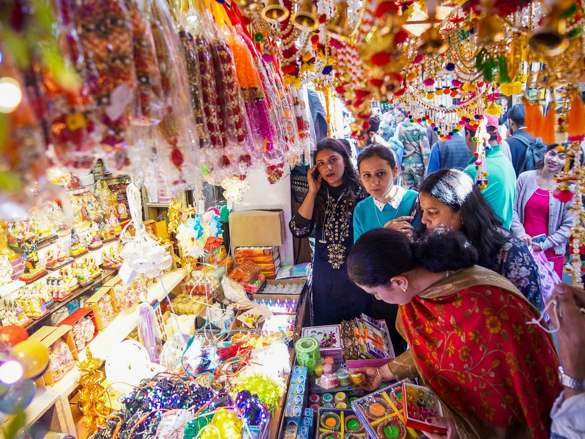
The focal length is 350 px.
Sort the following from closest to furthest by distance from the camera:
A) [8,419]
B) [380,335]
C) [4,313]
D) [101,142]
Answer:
[101,142]
[8,419]
[4,313]
[380,335]

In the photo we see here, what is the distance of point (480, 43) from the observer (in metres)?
0.84

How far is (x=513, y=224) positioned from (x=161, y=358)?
2989 mm

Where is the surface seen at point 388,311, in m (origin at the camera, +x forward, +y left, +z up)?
(2.53, -0.69, -0.67)

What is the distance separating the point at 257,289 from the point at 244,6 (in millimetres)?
2278

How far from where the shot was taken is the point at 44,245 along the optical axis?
200cm

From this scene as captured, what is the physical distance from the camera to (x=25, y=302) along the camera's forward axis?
1677 millimetres

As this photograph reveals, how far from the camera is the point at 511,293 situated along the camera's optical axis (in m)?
1.40

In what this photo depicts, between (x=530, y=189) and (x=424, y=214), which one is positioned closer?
(x=424, y=214)

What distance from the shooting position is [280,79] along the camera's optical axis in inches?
56.8

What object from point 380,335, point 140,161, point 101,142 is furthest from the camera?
point 380,335

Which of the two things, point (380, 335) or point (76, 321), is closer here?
point (76, 321)

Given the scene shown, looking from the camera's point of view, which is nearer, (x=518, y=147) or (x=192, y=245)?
(x=192, y=245)

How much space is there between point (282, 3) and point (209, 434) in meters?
1.49

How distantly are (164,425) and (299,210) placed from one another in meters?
1.60

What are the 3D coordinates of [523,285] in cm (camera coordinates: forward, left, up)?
(170, -111, -32)

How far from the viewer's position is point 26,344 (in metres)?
0.72

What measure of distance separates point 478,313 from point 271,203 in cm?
221

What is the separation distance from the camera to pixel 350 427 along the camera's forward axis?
5.01 ft

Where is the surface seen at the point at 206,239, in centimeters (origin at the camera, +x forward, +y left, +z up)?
(228, 58, -13)

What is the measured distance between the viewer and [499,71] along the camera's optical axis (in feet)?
3.17

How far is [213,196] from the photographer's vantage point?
325 cm

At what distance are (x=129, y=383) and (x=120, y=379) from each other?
0.06m
